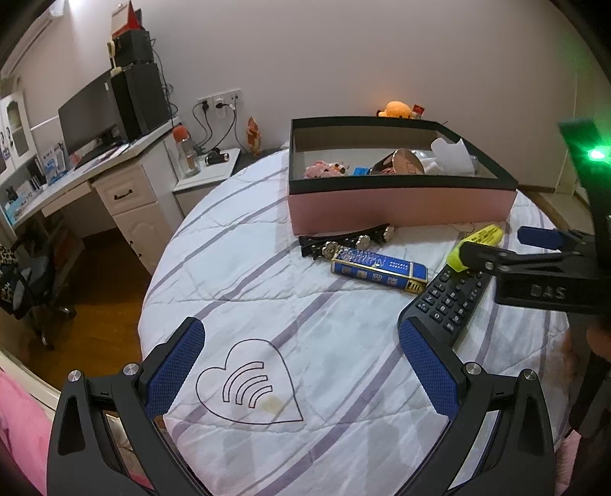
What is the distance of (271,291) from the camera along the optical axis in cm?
18.3

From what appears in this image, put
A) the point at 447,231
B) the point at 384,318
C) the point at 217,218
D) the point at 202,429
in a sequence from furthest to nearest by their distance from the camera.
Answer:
the point at 217,218, the point at 447,231, the point at 384,318, the point at 202,429

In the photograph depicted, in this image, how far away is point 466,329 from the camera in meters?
0.137

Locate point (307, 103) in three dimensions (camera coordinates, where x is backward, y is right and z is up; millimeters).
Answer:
(-1110, 45, 806)

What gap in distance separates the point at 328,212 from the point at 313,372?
14.1 centimetres

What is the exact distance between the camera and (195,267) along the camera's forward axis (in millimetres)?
210

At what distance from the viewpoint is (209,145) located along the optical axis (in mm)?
1207

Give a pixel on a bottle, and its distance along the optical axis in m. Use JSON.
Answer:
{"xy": [187, 153], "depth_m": 0.970}

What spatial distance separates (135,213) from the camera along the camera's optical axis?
857 millimetres

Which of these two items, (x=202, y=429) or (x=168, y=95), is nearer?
(x=202, y=429)

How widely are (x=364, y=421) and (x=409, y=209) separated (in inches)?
7.47

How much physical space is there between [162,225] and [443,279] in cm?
108.0

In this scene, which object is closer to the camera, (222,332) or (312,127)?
(222,332)

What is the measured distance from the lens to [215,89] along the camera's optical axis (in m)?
0.987

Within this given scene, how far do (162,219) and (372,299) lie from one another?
1012 millimetres

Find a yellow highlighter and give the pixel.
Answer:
(476,240)

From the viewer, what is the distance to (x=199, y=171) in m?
1.065

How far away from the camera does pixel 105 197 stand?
763mm

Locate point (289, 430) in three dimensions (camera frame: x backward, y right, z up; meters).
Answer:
(-0.107, -0.006, -0.104)

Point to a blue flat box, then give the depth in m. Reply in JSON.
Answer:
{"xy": [377, 269], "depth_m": 0.175}

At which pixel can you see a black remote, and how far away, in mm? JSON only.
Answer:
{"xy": [450, 297], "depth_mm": 148}

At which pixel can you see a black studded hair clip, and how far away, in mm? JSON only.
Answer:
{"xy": [344, 238], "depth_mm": 210}

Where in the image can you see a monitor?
(94, 111)
